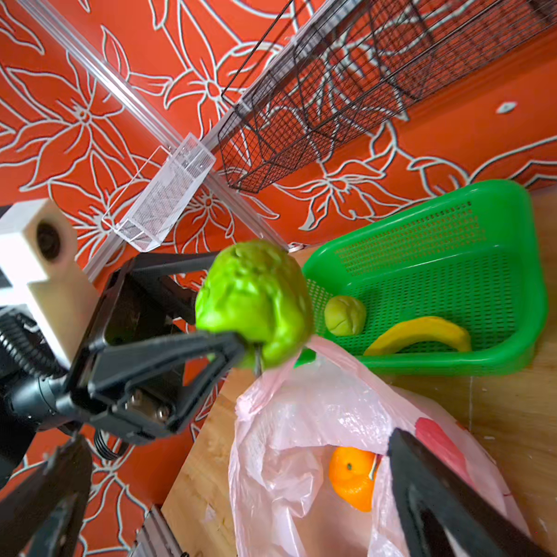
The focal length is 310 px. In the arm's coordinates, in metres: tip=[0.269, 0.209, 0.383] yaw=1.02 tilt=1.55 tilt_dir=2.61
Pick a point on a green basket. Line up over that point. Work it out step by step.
Green basket: pixel (529, 289)
Spot straight below the gripper: below the image
Gap right in the image: about 0.149 m
Gap up in the image: about 0.208 m
Image right, in the arm's axes = (cos(yaw), sin(yaw)) = (cos(1.02), sin(1.02)) = (0.523, 0.852)
Image up, in the arm's axes = (-sin(yaw), cos(yaw)) = (-0.852, 0.523)
Move = gap right * image right + gap up * image up = 0.149 * (0.523, 0.852) + 0.208 * (-0.852, 0.523) = (-0.099, 0.236) m
Goal = tip + move = (0.269, 0.209) + (-0.099, 0.236) = (0.170, 0.445) m
Length of the move = sqrt((-0.099)^2 + 0.236^2) = 0.256 m
Lined up already (within 0.02 m)? 0.256 >= 0.02, so no
